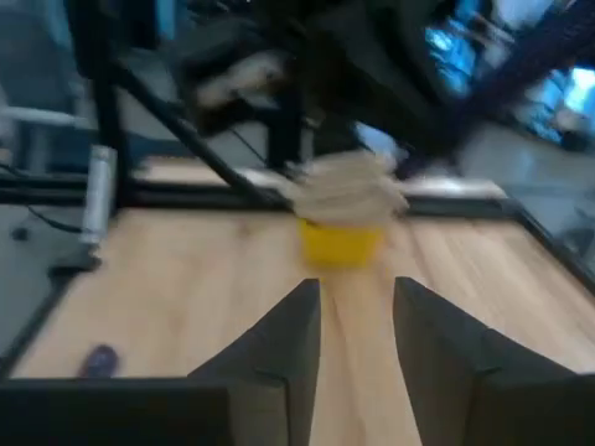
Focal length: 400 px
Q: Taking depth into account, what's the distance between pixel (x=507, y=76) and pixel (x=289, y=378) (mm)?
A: Pixel (x=507, y=76) and pixel (x=289, y=378) sit about 145mm from each other.
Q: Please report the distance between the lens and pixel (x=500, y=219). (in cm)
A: Seen from the camera, pixel (x=500, y=219) lies at a depth of 75.7cm.
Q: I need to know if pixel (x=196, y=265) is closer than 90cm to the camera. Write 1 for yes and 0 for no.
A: 1
